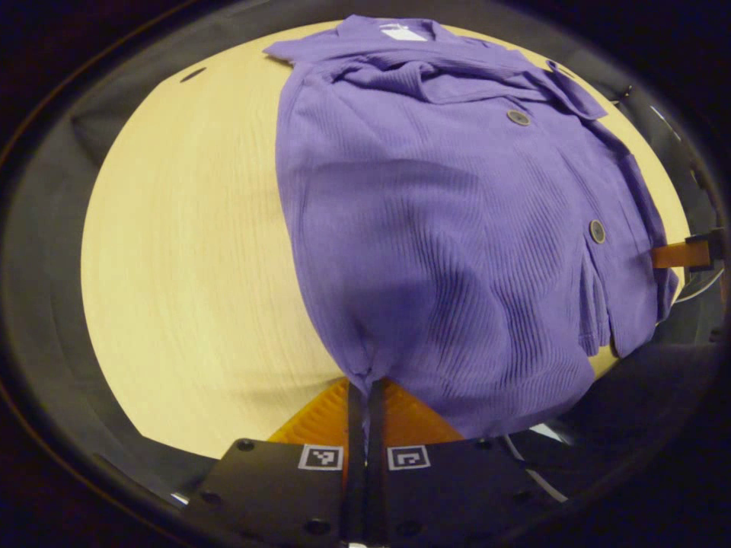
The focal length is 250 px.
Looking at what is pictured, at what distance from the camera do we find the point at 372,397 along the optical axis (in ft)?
0.350

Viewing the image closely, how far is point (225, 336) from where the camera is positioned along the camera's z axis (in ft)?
0.447

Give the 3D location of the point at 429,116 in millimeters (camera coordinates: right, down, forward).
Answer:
(46, -130, 135)

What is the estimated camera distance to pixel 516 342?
119mm

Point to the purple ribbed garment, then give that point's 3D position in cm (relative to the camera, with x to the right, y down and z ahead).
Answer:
(443, 228), at (4.3, -2.8, 12.6)

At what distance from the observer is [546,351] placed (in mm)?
113

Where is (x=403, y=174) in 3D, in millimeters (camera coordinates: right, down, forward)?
(22, -66, 130)

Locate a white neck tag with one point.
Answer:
(401, 33)

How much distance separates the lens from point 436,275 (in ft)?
0.408

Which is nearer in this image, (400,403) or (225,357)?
(400,403)

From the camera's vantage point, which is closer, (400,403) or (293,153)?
(400,403)

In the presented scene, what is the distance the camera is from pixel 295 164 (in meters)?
0.133

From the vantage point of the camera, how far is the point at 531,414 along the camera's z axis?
0.371 feet

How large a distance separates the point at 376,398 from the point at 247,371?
8.8cm

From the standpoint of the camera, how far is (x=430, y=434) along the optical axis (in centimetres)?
7.5

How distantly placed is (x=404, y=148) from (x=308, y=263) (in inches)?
4.00

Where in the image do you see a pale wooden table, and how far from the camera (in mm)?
(184, 259), 143 mm

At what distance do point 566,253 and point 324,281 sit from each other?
0.521 ft

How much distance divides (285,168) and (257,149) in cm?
4.7
